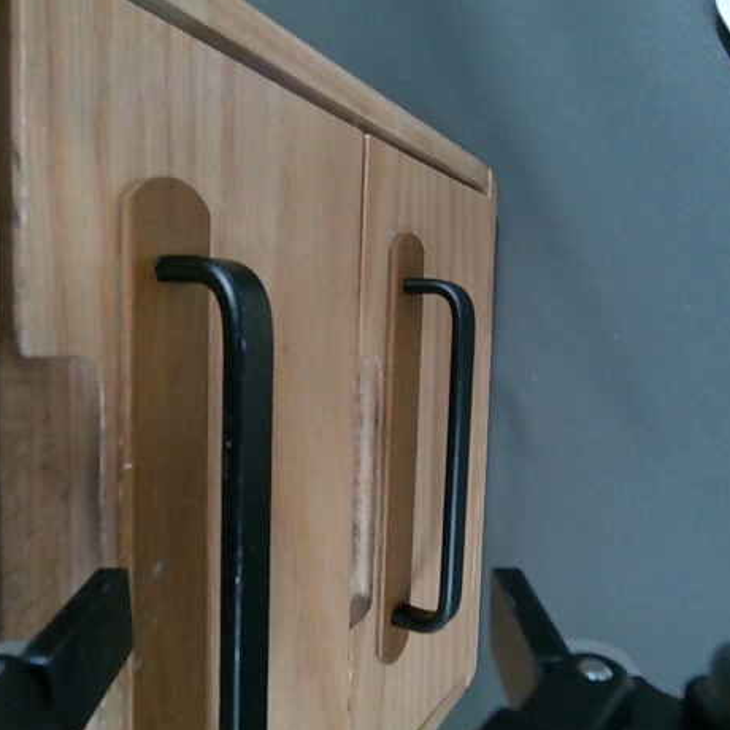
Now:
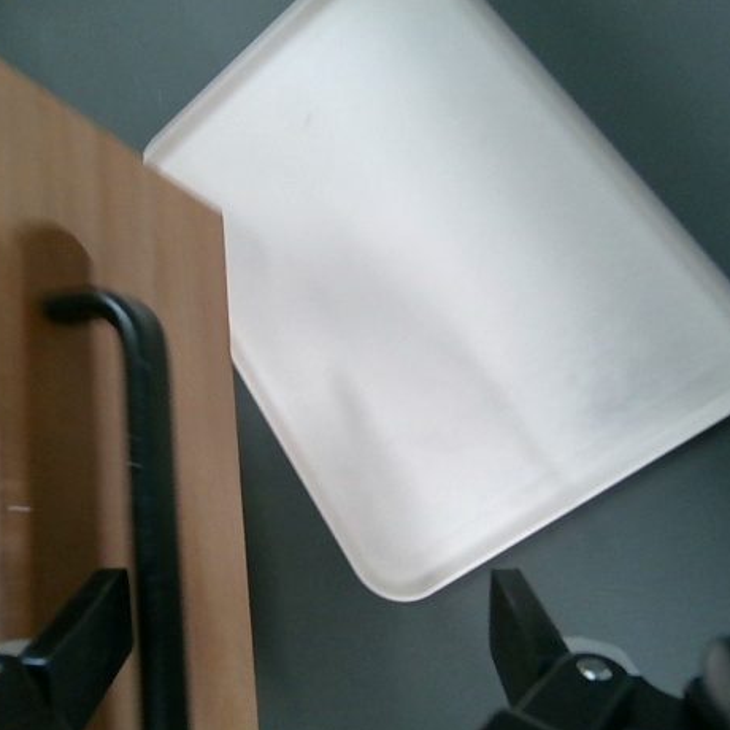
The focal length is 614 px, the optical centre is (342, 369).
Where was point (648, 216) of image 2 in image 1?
out of view
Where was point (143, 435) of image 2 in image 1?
moved
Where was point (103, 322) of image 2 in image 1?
moved
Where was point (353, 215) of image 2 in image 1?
out of view
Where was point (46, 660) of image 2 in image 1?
on the gripper
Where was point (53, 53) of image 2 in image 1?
out of view
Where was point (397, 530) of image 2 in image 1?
out of view
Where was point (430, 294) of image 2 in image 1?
out of view
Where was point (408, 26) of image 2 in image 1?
out of view
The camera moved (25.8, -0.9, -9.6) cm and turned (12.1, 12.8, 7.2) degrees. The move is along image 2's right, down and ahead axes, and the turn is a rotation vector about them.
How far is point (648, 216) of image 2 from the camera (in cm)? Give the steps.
In image 1: out of view, so can't triangulate
Estimated depth: about 35.6 cm
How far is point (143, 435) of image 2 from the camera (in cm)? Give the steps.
In image 1: it moved, so can't triangulate
Estimated depth: about 15.5 cm
